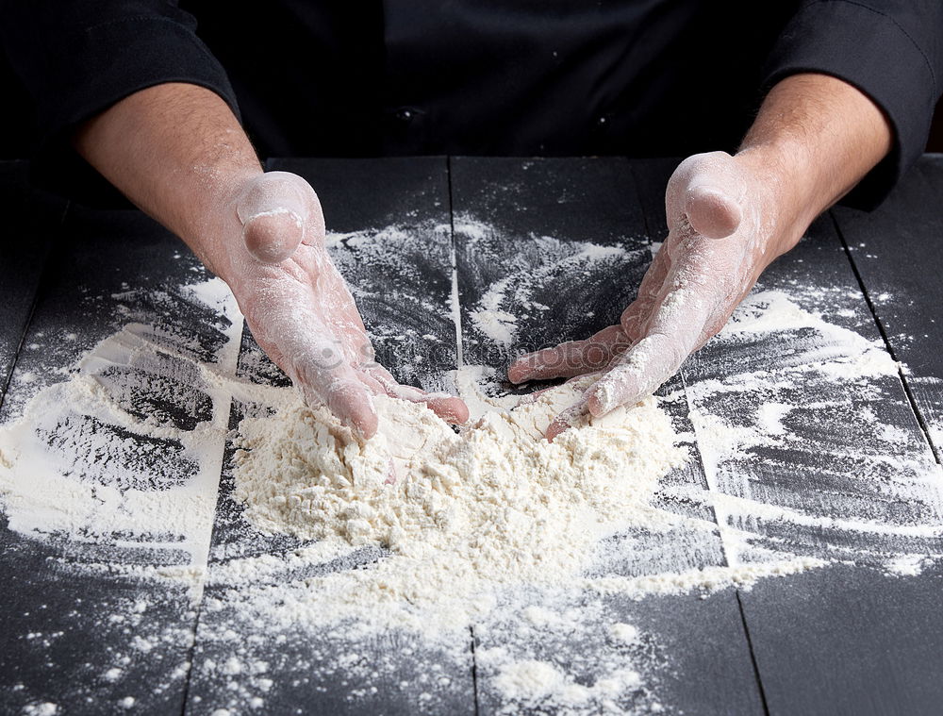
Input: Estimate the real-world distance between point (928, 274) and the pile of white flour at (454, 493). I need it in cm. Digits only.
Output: 50.9
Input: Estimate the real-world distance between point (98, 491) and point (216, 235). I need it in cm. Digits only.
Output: 22.5
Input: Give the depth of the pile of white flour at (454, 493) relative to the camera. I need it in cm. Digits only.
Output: 105.7
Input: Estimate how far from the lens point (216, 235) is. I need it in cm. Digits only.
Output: 118.3
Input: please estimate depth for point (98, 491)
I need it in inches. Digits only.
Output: 42.7
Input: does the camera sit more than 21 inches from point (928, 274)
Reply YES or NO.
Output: YES
